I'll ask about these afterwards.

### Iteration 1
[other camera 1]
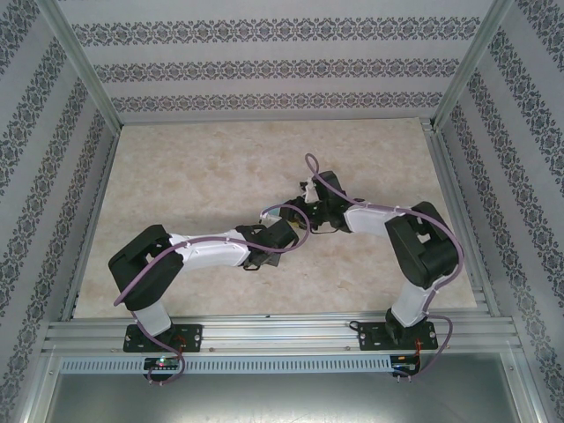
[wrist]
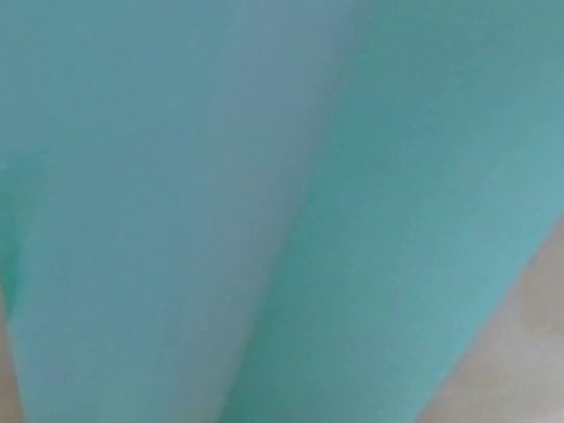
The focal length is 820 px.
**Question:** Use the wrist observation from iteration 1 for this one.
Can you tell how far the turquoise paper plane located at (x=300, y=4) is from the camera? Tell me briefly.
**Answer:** 11.3 centimetres, roughly.

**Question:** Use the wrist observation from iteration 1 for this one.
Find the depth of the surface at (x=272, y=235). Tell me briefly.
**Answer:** Approximately 11.2 centimetres.


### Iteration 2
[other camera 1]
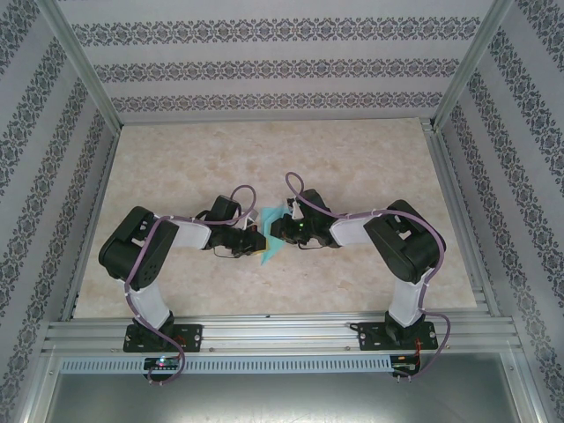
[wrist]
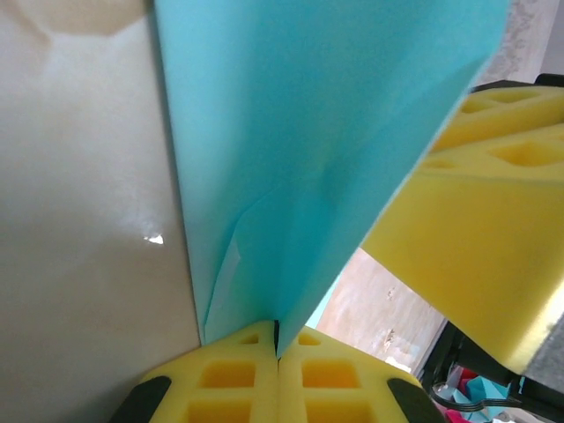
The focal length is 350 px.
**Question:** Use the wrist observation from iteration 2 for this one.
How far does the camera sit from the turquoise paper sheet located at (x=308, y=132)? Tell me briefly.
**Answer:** Roughly 6.3 centimetres.

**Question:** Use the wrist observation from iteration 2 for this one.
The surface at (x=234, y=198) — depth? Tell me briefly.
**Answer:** It's roughly 6.6 centimetres from the lens.

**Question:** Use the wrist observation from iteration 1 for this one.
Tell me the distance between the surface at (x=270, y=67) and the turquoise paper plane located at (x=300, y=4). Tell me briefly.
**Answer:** Somewhere around 0.9 centimetres.

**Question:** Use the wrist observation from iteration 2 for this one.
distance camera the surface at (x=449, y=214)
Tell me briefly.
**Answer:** Close to 5.8 centimetres.

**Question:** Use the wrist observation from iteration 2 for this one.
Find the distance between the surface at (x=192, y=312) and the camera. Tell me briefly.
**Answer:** It's roughly 7.2 centimetres from the lens.

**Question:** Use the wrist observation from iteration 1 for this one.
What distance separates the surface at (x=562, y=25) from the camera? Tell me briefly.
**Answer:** 11.4 centimetres or so.

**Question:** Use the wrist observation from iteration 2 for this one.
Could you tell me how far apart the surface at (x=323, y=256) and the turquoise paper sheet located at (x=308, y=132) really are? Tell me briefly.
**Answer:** Somewhere around 2.3 centimetres.

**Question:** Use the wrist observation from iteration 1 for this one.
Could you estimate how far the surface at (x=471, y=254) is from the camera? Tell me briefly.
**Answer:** The camera is 11.3 centimetres from the surface at (x=471, y=254).

